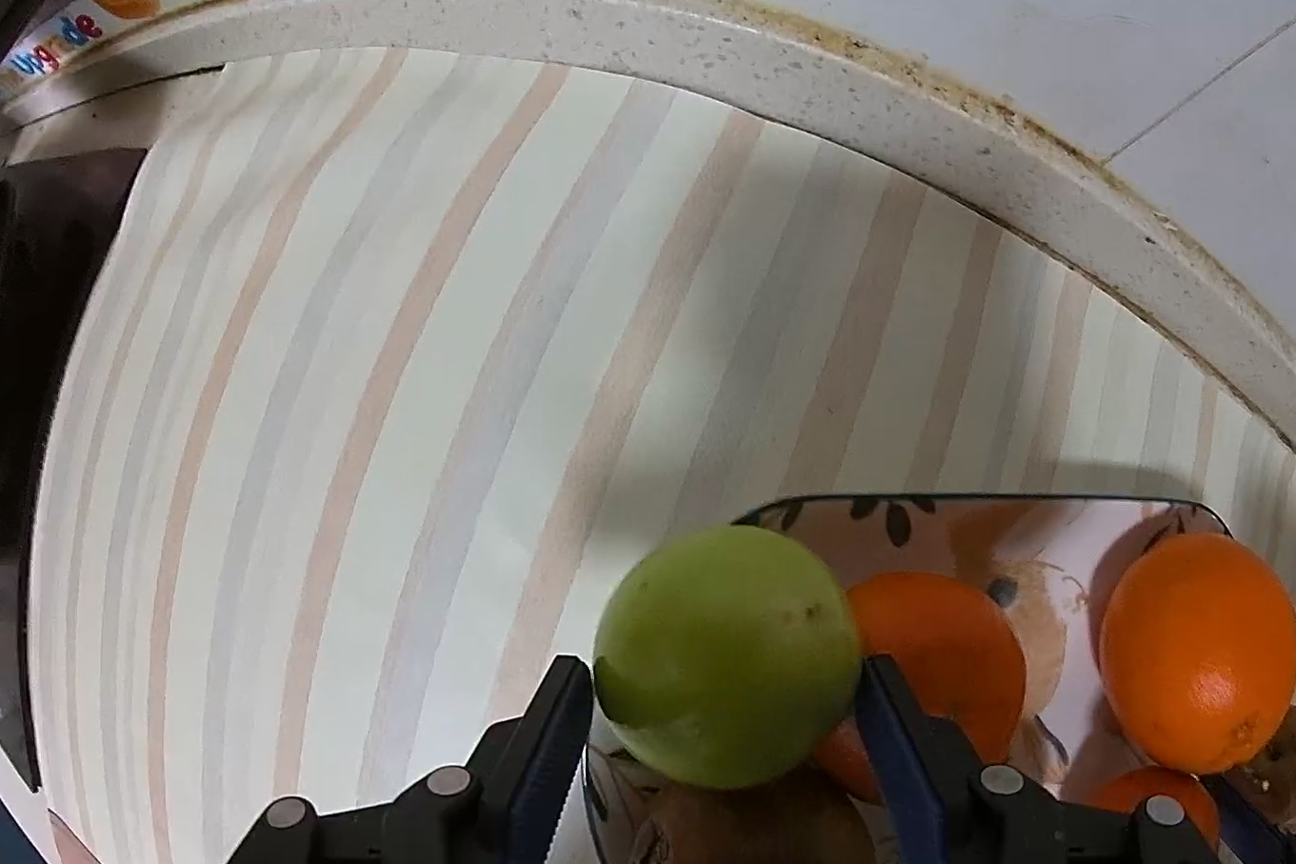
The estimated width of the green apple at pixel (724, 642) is 0.049 m.
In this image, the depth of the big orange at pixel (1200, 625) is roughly 0.125 m.
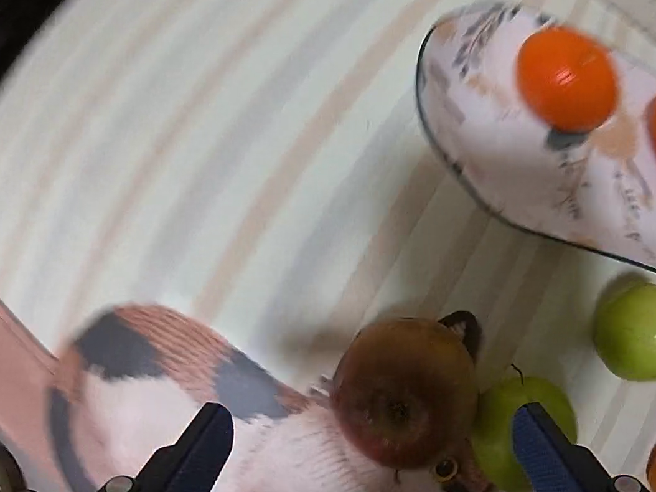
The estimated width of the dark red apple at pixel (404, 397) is 0.059 m.
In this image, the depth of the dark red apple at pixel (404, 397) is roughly 0.135 m.
